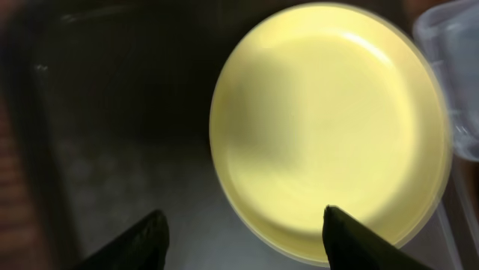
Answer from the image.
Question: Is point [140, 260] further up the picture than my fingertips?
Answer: no

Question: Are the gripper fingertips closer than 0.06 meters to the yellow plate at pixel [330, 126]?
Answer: no

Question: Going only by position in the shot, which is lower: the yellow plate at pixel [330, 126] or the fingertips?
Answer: the fingertips

